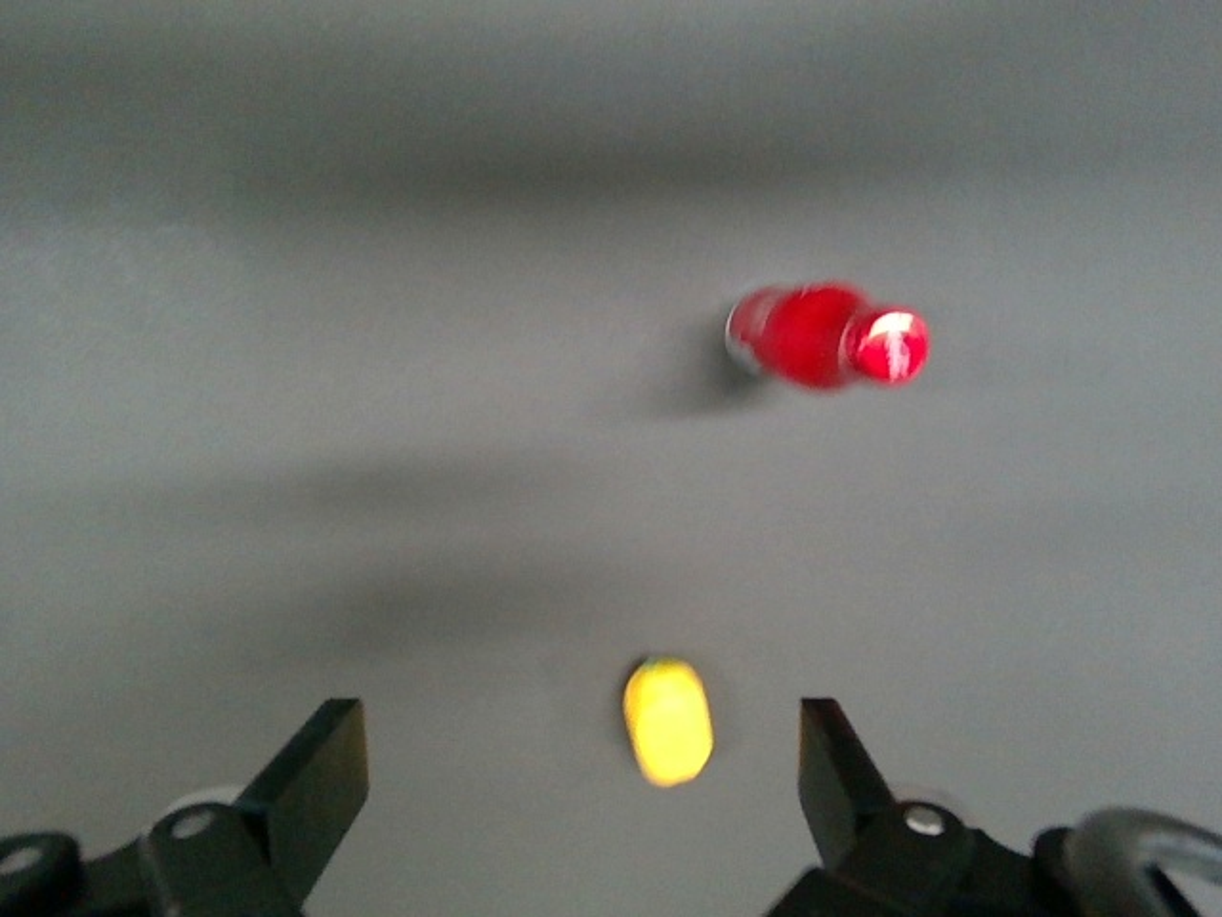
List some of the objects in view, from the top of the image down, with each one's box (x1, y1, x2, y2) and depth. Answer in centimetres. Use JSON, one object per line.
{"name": "red bottle", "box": [726, 285, 930, 390], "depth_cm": 30.2}
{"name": "yellow block", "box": [624, 657, 714, 787], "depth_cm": 45.4}

